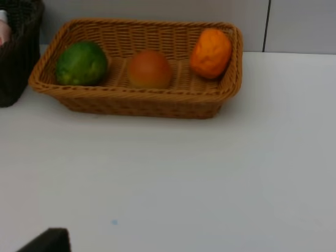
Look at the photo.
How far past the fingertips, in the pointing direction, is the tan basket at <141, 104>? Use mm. approx. 412 mm
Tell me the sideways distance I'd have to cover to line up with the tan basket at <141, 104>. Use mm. left by 79 mm
